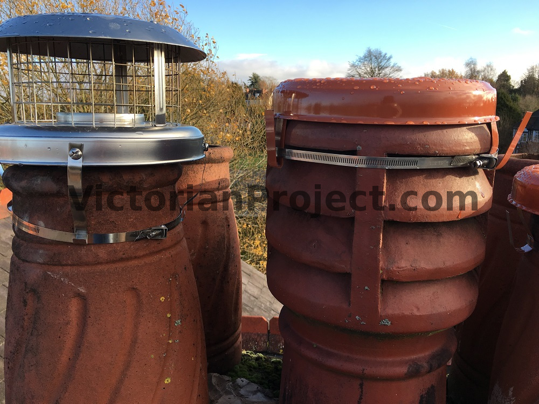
Prompt: What is the true length of the glossy terracotta cowl cap located at <386, 101>, not its size in pixels, in cm?
Response: 26.3 centimetres.

Prompt: Going by actual dimensions, which is the bigger object here, the jubilee clip band located at <389, 160> or the metal support bar located at <77, 192>?
Response: The jubilee clip band.

Prompt: How far is the glossy terracotta cowl cap located at <386, 101> away from the metal support bar located at <77, 192>, in cm?
Response: 38.4 centimetres.

